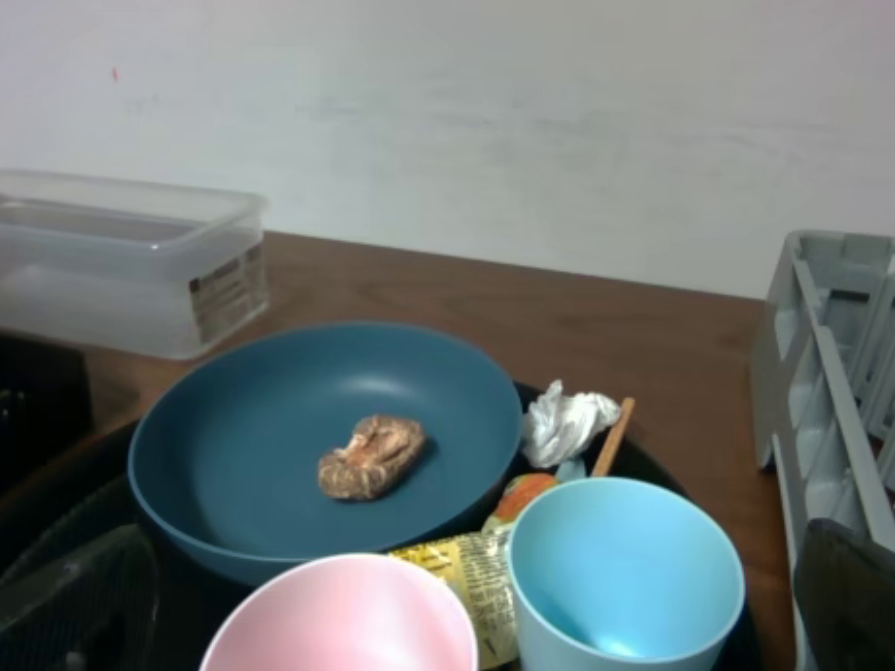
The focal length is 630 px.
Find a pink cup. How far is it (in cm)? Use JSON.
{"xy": [354, 629], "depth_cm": 21.2}
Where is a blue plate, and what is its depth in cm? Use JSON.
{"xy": [237, 433], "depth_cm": 37.9}
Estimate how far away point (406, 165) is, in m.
0.644
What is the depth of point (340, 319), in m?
0.548
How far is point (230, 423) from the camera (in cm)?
37.8
